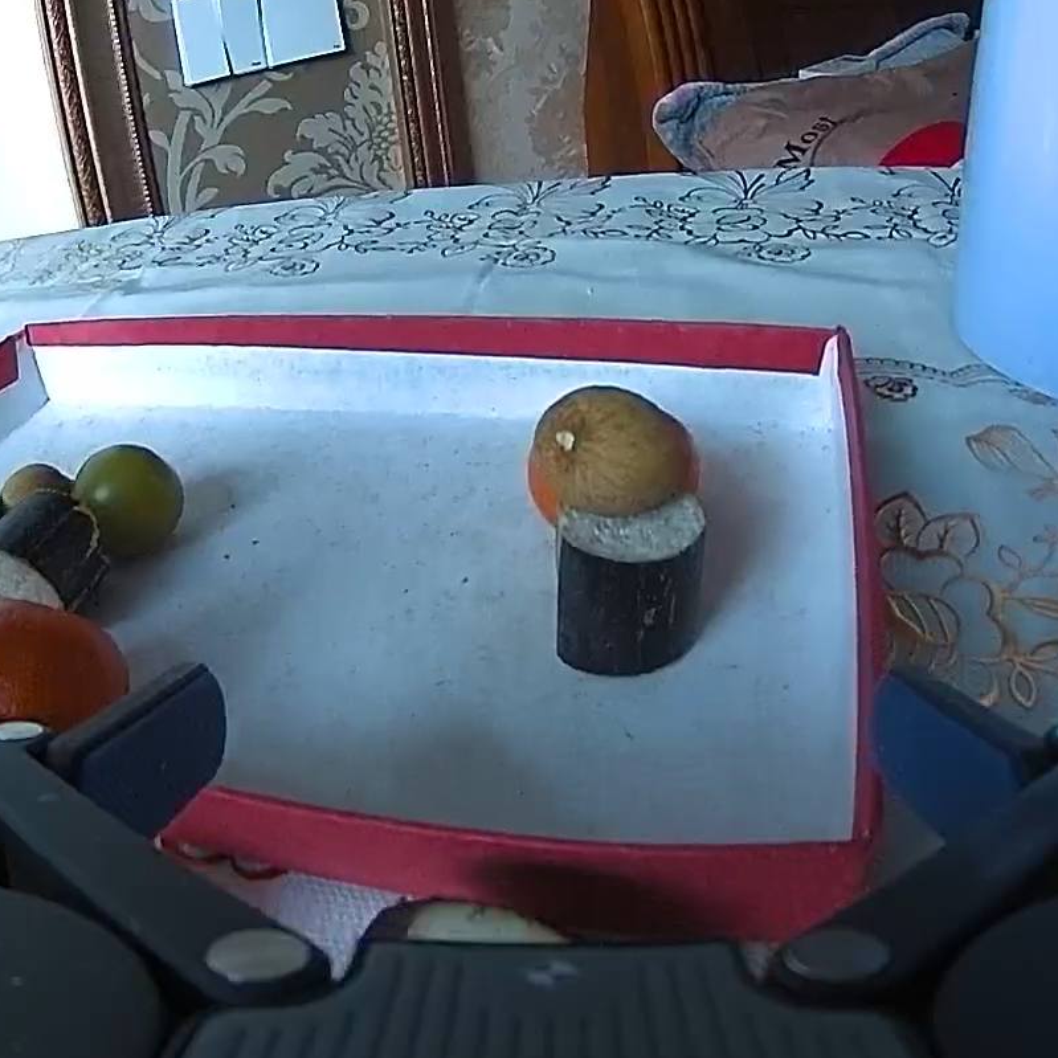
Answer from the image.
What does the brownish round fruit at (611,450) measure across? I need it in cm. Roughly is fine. Just about 3 cm.
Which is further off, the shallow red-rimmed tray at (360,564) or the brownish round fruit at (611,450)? The shallow red-rimmed tray is the more distant one.
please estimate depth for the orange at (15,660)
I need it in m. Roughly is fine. Roughly 0.18 m from the viewpoint.
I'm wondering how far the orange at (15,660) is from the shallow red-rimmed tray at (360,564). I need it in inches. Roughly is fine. I get 4 in.
